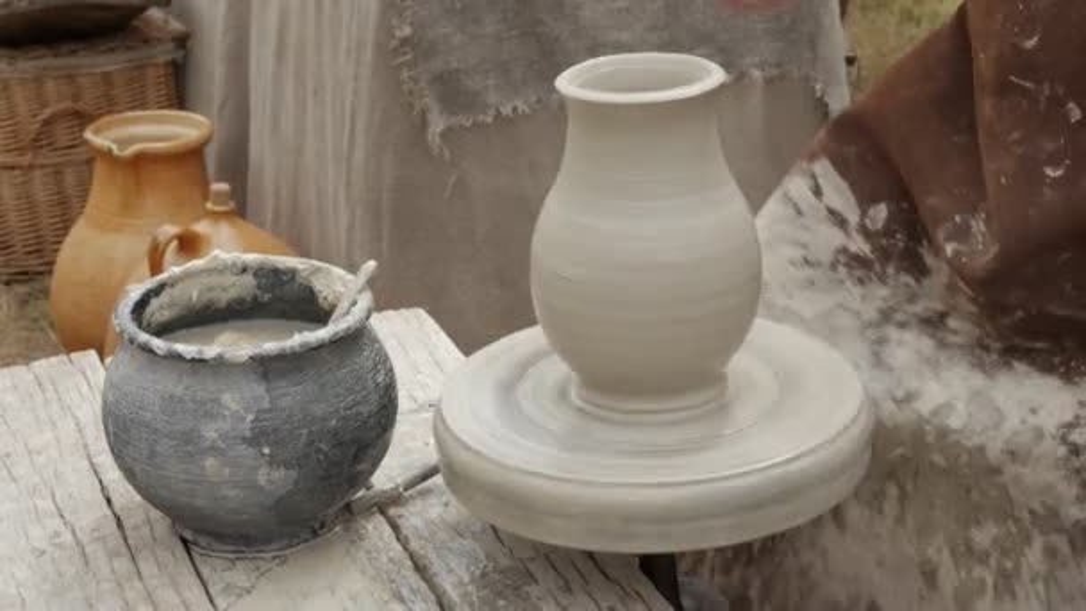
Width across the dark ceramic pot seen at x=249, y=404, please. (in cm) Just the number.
16
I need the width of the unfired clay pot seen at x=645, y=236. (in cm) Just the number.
12
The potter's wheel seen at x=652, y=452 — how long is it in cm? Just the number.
24
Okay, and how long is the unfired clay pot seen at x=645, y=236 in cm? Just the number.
20
